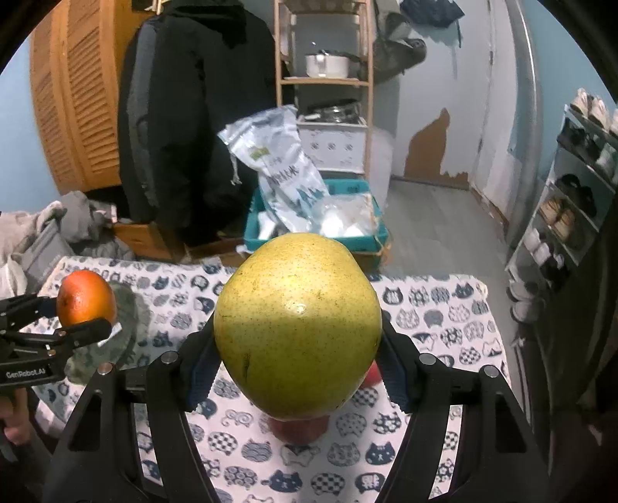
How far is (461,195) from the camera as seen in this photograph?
1409 mm

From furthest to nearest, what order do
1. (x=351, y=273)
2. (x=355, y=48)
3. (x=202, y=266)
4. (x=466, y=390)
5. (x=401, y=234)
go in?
(x=401, y=234) > (x=355, y=48) > (x=202, y=266) > (x=351, y=273) > (x=466, y=390)

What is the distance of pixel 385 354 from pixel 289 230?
0.525 meters

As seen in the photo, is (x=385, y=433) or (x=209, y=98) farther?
(x=209, y=98)

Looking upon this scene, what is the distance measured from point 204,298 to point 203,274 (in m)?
0.055

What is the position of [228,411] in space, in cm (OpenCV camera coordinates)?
(-9.8, 22.5, 26.9)

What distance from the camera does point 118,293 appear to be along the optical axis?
419 mm

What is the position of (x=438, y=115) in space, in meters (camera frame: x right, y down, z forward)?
(0.909, -0.880, 1.179)

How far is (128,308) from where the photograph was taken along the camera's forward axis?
1.304 feet

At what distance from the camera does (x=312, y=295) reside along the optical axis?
0.079 meters

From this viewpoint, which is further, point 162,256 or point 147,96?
point 162,256

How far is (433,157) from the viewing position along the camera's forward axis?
1.389 metres

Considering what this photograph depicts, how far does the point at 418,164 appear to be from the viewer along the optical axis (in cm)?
144.9

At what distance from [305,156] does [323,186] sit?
0.103 meters

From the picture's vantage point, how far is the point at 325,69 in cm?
58.4

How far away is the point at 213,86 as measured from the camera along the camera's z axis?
48.6 centimetres

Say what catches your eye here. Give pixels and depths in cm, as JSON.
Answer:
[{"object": "yellow-green pear", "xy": [297, 325], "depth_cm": 7.5}]

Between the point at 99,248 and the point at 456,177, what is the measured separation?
2.229 meters
